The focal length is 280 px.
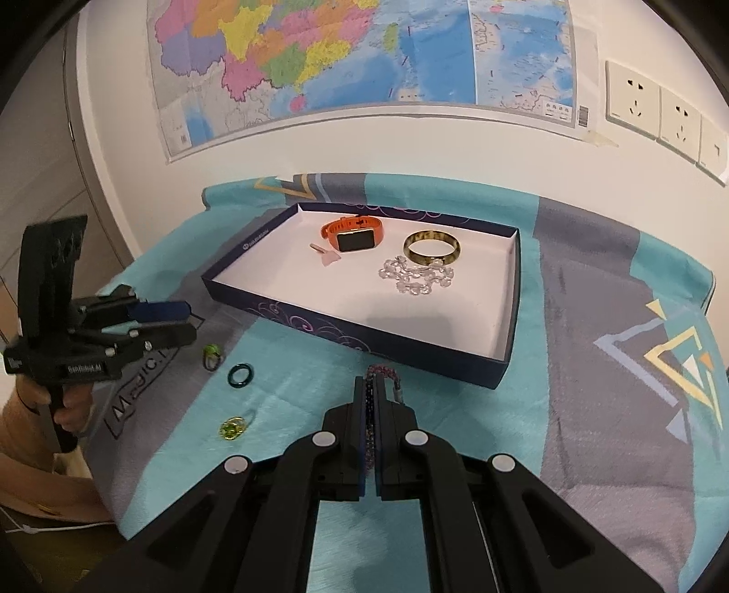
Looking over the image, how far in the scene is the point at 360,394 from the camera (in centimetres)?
10.4

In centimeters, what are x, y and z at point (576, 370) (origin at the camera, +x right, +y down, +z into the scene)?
(16.1, 4.2, 16.7)

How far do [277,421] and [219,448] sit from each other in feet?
0.159

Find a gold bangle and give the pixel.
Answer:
(432, 248)

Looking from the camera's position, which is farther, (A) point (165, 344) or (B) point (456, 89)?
(B) point (456, 89)

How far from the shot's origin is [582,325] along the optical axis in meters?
0.194

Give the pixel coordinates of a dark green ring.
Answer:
[239, 375]

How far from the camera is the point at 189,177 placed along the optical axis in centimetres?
56.8

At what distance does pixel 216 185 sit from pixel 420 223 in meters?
0.501

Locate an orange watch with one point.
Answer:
(353,232)

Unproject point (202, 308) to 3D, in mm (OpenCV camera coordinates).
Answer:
(-182, -8, 271)

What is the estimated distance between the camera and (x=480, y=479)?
6.4 cm

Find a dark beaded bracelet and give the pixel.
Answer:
[387,377]

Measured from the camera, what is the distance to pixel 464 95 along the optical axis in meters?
0.258

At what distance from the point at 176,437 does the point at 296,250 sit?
0.804ft

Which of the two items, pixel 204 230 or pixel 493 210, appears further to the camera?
pixel 204 230

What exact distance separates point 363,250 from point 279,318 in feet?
0.419

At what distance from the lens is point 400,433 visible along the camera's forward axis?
0.083m

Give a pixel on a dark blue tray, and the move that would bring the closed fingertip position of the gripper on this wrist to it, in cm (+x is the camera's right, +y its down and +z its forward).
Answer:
[364,340], offset (-0.2, -1.9, 6.7)

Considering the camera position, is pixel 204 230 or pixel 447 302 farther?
pixel 204 230

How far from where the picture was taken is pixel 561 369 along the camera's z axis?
6.76 inches

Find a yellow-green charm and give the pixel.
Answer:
(233, 427)

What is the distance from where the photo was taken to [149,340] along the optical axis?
0.149m
